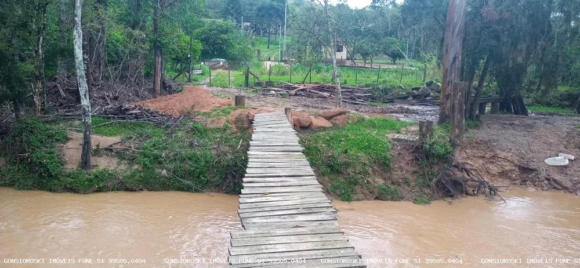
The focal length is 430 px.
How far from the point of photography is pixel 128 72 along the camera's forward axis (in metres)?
16.1

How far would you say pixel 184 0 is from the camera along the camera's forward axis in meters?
14.7

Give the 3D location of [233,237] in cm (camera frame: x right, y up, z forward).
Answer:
(-67, -123, 508)

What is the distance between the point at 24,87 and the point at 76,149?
1.83 meters

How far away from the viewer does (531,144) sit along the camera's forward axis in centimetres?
1197

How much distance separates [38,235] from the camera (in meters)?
7.49

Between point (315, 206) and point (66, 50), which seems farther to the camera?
point (66, 50)

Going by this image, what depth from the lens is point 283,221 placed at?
5.52m

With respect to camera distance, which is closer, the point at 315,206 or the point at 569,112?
the point at 315,206

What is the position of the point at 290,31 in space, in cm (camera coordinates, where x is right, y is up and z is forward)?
(1, 517, 2148)

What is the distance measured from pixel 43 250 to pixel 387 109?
12.1 meters

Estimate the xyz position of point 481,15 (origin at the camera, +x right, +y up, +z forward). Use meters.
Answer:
(5.75, 3.56, 12.84)

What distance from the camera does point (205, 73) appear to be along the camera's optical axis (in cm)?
2658

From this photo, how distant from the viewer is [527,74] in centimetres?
1521

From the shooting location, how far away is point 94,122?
11500mm

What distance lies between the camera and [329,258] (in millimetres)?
4727

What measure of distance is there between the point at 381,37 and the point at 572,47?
18.2 metres

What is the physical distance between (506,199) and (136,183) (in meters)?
8.54

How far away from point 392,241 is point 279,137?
3.25 m

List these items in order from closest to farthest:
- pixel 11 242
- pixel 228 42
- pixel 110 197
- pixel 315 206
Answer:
pixel 315 206 → pixel 11 242 → pixel 110 197 → pixel 228 42

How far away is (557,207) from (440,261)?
168 inches

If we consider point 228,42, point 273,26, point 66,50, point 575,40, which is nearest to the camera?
point 66,50

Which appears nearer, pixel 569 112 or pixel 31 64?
pixel 31 64
